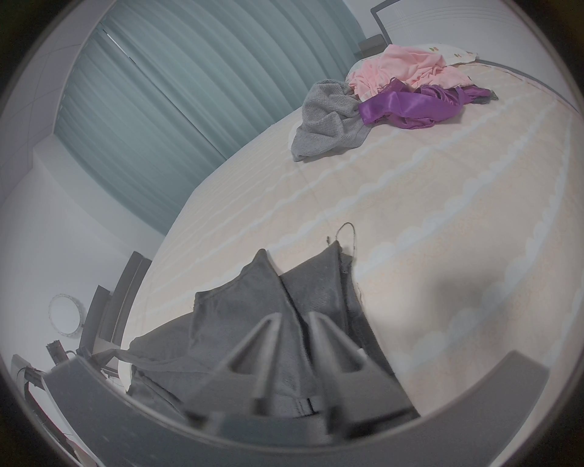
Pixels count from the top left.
Query: Which object, point <165, 316> or point <305, 292>, has more distance to the camera?
Result: For point <165, 316> versus point <305, 292>, the deeper object is point <165, 316>.
Query: Which object, point <326, 226> or point <246, 169>, has more distance to the camera?
Result: For point <326, 226> versus point <246, 169>, the deeper object is point <246, 169>.
Query: Which object, point <249, 102> or point <234, 220>, has more distance to the camera?
Result: For point <249, 102> versus point <234, 220>, the deeper object is point <249, 102>.
Query: Work out how far point <286, 105> is from the camera's viewpoint.
Result: As far as I can tell, point <286, 105> is 112.4 cm from the camera.
